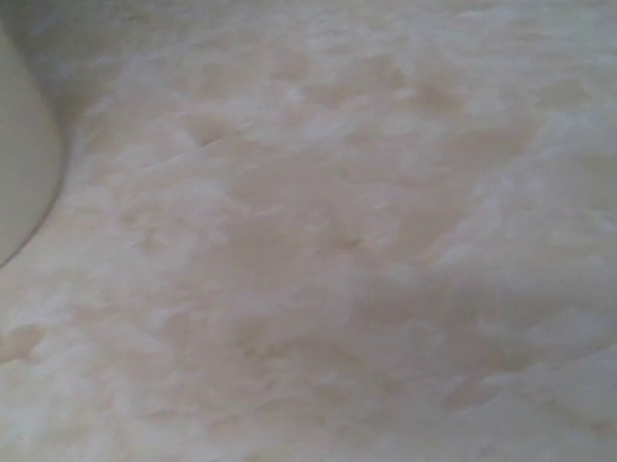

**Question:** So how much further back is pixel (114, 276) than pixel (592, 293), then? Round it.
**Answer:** ~6cm

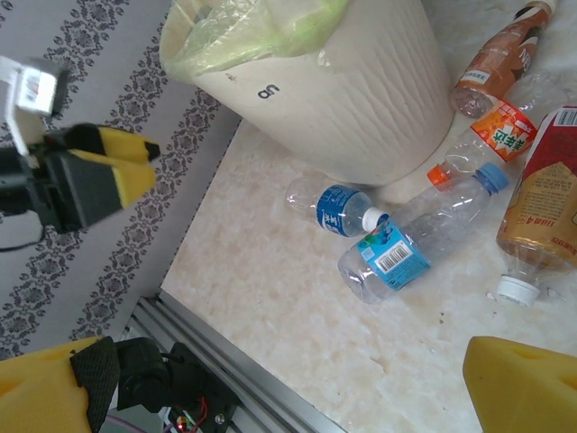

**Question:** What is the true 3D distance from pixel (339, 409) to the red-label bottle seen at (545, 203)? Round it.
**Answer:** ~30cm

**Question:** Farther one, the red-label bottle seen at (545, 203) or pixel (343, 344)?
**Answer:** Pixel (343, 344)

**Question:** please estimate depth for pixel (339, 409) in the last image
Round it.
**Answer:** ~41cm

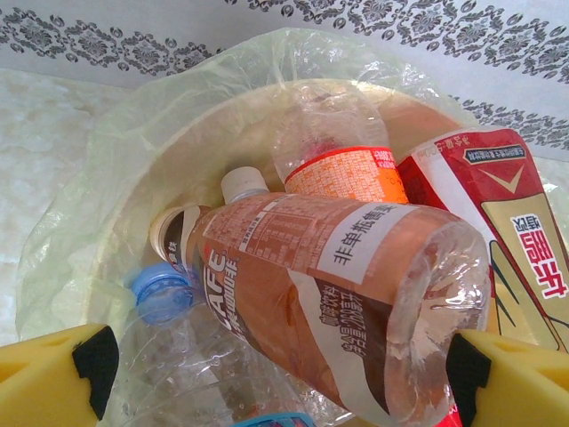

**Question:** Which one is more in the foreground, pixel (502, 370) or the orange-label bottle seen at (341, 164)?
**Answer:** Pixel (502, 370)

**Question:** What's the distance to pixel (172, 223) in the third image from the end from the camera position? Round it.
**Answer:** ~41cm

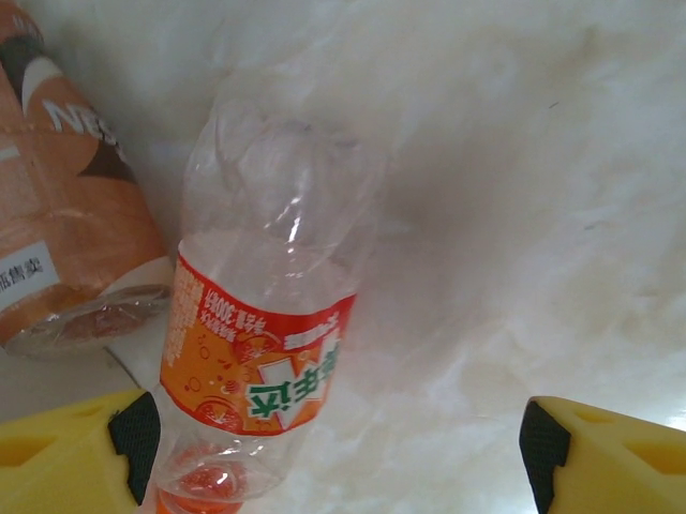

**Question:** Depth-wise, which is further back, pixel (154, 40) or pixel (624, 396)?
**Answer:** Pixel (154, 40)

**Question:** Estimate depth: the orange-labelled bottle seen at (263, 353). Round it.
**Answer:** ~11cm

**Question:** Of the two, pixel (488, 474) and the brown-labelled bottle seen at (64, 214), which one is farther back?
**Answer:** Pixel (488, 474)

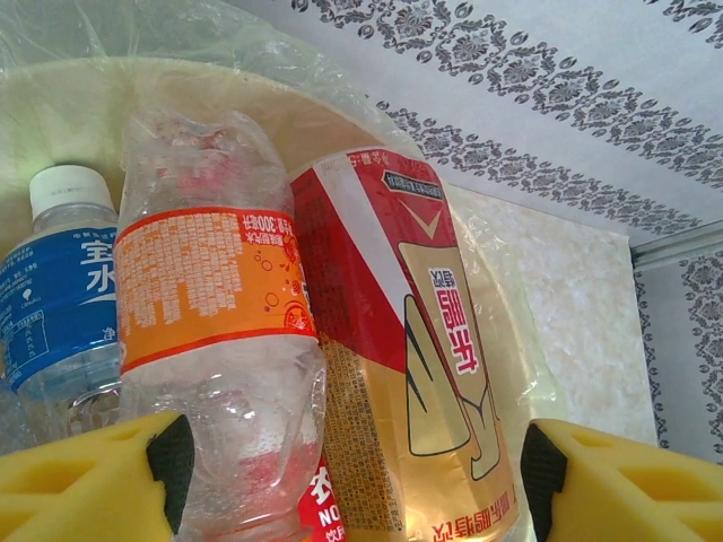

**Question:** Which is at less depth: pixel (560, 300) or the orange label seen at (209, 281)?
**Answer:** The orange label seen at (209, 281)

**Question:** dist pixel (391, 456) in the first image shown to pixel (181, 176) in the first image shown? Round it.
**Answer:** ~24cm

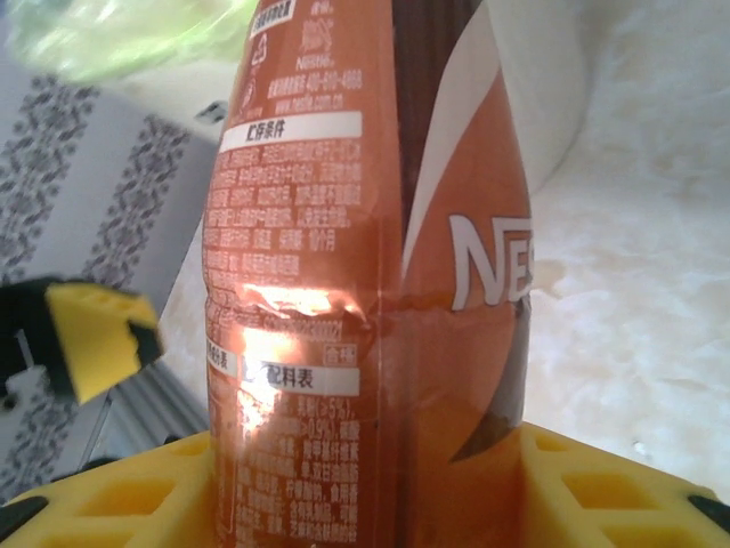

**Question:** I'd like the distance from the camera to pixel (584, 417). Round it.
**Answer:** ~29cm

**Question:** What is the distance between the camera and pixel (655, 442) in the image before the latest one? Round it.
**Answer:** ~68cm

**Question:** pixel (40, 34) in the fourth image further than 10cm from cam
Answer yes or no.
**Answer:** Yes

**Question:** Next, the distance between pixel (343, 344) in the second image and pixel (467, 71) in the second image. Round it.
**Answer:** ~35cm

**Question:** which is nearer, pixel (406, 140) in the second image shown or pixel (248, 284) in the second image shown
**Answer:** Pixel (406, 140) in the second image shown

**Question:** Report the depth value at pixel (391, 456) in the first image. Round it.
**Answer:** ~30cm

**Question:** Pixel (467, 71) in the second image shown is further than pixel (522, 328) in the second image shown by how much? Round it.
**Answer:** ~8cm

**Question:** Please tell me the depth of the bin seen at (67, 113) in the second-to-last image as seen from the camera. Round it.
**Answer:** ~17cm

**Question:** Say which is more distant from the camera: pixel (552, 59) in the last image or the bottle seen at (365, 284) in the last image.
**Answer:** Pixel (552, 59) in the last image

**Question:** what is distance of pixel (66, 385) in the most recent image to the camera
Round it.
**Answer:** ~22cm

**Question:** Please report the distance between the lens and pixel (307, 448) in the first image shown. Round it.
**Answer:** ~31cm

